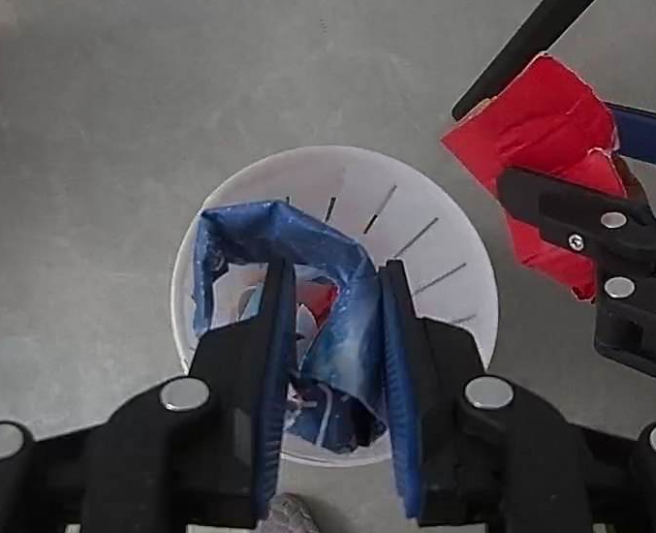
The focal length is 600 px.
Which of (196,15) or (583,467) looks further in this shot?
(196,15)

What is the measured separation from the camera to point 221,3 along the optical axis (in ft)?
3.64

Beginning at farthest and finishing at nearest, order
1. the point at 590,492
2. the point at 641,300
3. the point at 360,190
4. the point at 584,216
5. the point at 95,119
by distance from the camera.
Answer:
the point at 95,119 > the point at 360,190 > the point at 584,216 > the point at 641,300 > the point at 590,492

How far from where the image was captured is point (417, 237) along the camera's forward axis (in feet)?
1.80

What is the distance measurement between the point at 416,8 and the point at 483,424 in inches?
49.37

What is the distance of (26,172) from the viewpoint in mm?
969

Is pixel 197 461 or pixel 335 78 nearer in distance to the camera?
pixel 197 461

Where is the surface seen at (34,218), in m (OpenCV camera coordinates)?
(-0.512, -0.065, 0.955)

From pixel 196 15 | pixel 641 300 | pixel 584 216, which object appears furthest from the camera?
pixel 196 15

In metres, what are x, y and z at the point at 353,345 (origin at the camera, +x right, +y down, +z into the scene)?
(0.005, 0.016, 0.118)

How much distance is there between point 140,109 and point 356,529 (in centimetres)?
82.4

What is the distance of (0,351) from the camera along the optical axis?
2.940 feet

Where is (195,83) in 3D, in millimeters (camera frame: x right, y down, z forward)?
(-251, -336, 1061)

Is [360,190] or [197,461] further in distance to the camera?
[360,190]

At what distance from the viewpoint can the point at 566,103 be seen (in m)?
0.15

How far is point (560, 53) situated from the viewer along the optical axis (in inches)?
47.90

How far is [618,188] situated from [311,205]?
420mm

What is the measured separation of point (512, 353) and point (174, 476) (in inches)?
40.38

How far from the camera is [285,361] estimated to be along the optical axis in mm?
101

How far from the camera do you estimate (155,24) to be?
107.4 centimetres

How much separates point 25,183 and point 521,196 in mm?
999

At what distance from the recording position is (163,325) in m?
0.95

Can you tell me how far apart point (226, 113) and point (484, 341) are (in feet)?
2.46
